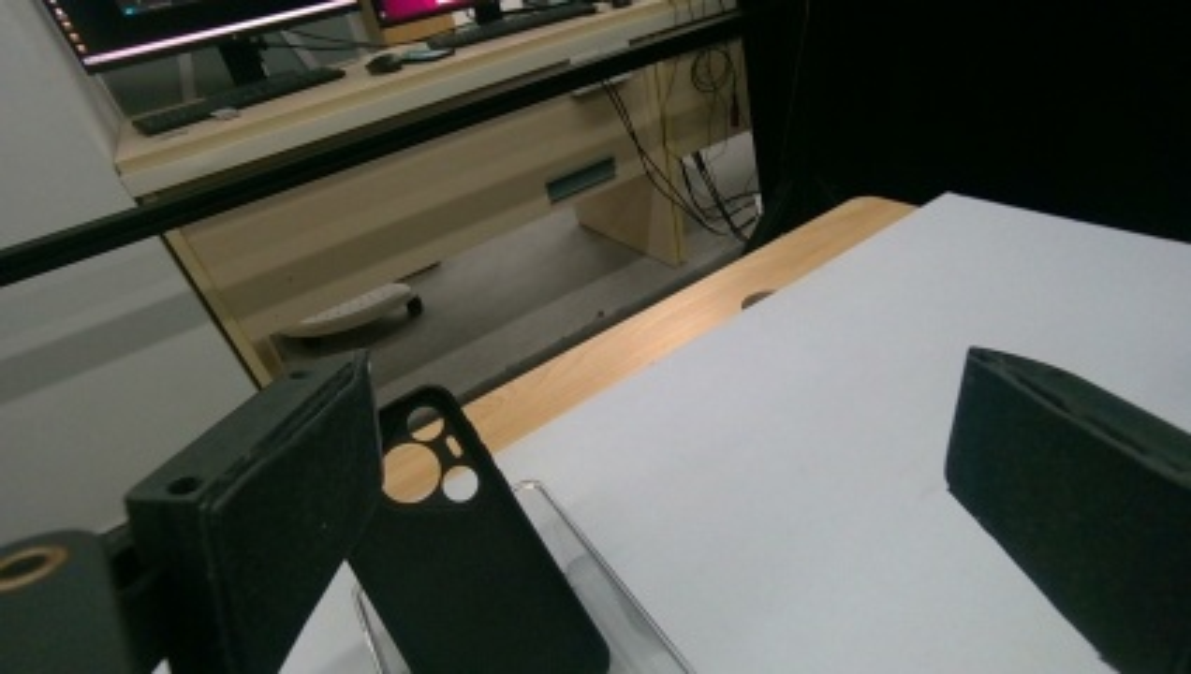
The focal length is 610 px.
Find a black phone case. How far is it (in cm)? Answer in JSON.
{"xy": [481, 610], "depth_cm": 28.5}
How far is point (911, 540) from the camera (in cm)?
32.4
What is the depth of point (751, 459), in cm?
39.2
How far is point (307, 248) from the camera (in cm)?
129.3
